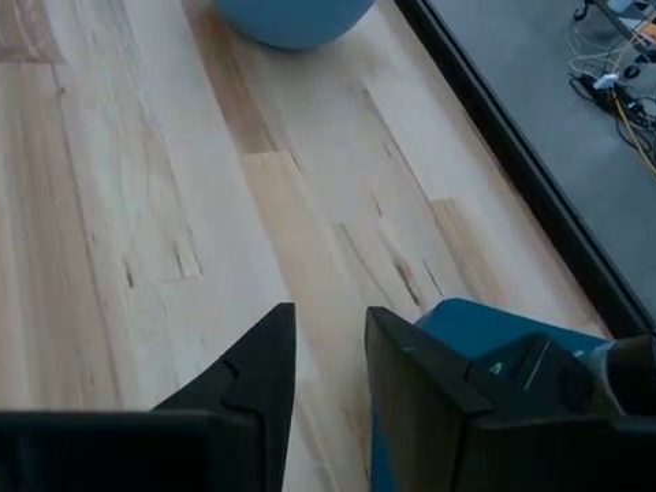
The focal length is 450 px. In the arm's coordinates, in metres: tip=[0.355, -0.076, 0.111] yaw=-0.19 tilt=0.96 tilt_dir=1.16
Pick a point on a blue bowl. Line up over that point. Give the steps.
Blue bowl: pixel (293, 25)
Spot straight below the gripper: (234, 425)
Gap right in the picture: about 0.012 m
Gap up in the picture: about 0.256 m
Picture right, in the arm's axes = (cos(yaw), sin(yaw)) = (cos(-0.19), sin(-0.19)) = (0.982, -0.189)
Picture up, in the arm's axes = (-sin(yaw), cos(yaw)) = (0.189, 0.982)
Move = gap right * picture right + gap up * picture up = 0.012 * (0.982, -0.189) + 0.256 * (0.189, 0.982) = (0.060, 0.249) m
Target = tip + move = (0.355, -0.076) + (0.060, 0.249) = (0.415, 0.173) m
Distance to move = sqrt(0.060^2 + 0.249^2) = 0.256 m
Lined up already (within 0.02 m)? 0.256 >= 0.02, so no
